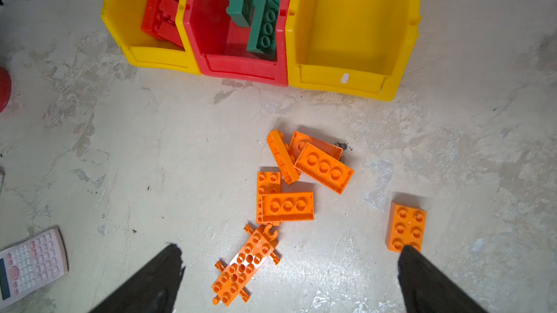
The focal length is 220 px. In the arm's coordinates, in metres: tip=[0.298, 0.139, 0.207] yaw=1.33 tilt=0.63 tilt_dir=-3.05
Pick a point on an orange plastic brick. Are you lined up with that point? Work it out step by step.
Orange plastic brick: pixel (406, 225)
Where the gripper would land if lowered straight down: (322, 200)
Error right in the image ≈ 0.092 m
Error up in the image ≈ -0.021 m
Image right, in the arm's axes = (cos(yaw), sin(yaw)) = (cos(1.33), sin(1.33)) = (0.238, 0.971)
Image up, in the arm's axes = (-sin(yaw), cos(yaw)) = (-0.971, 0.238)
Move = error right * image right + error up * image up = 0.092 * (0.238, 0.971) + (-0.021) * (-0.971, 0.238) = (0.042, 0.084) m
Target = tip + move = (0.298, 0.139) + (0.042, 0.084) = (0.340, 0.223) m
Distance to move = sqrt(0.042^2 + 0.084^2) = 0.094 m
Lined up (within 0.02 m)? 0.094 >= 0.02, so no
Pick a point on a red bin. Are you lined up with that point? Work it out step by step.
Red bin: pixel (218, 39)
Where the gripper would land if lowered straight down: (322, 200)
Error right in the image ≈ -0.133 m
Error up in the image ≈ 0.201 m
Image right, in the arm's axes = (cos(yaw), sin(yaw)) = (cos(1.33), sin(1.33)) = (0.238, 0.971)
Image up, in the arm's axes = (-sin(yaw), cos(yaw)) = (-0.971, 0.238)
Move = error right * image right + error up * image up = -0.133 * (0.238, 0.971) + 0.201 * (-0.971, 0.238) = (-0.227, -0.081) m
Target = tip + move = (0.298, 0.139) + (-0.227, -0.081) = (0.071, 0.058) m
Distance to move = sqrt((-0.227)^2 + (-0.081)^2) = 0.241 m
Lined up (within 0.02 m)? 0.241 >= 0.02, so no
